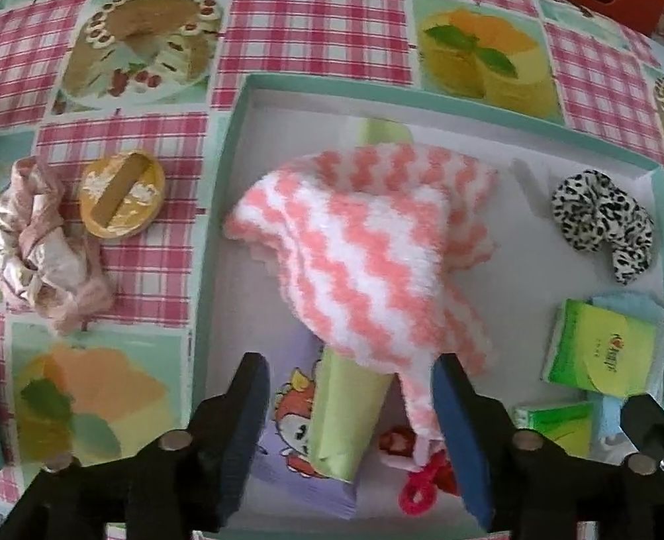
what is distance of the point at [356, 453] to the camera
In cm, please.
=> 15.7 cm
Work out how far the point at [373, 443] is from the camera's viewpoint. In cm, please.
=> 18.7 cm
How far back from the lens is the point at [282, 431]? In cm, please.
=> 17.2 cm
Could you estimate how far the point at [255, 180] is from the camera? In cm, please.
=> 20.8 cm
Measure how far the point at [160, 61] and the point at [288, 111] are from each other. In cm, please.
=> 9.7 cm
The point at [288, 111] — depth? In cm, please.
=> 21.7 cm
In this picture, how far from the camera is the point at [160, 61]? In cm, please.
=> 22.0 cm
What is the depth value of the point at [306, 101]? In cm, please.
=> 21.2 cm
